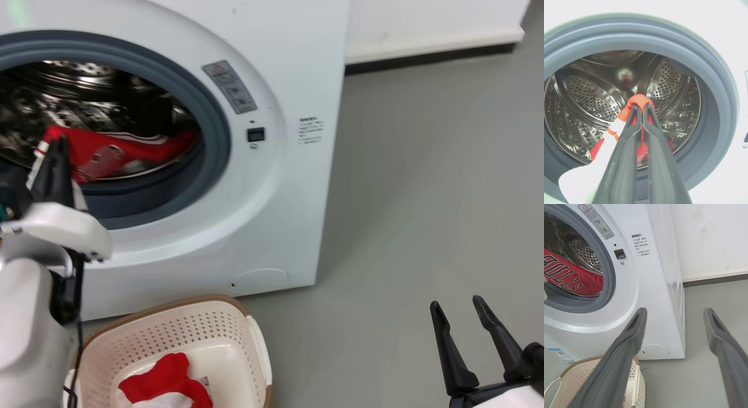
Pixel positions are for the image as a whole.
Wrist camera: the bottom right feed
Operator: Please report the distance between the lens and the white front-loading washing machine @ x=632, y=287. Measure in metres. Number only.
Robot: 0.421
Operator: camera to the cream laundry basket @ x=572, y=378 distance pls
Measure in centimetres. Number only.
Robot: 59.2
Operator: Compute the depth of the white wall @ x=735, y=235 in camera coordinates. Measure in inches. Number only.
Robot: 29.6
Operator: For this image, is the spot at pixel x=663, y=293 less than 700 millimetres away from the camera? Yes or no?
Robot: yes
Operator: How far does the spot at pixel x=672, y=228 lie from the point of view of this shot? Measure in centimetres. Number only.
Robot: 62.5
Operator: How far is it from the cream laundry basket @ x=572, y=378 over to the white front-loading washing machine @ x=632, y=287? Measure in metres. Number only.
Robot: 0.436
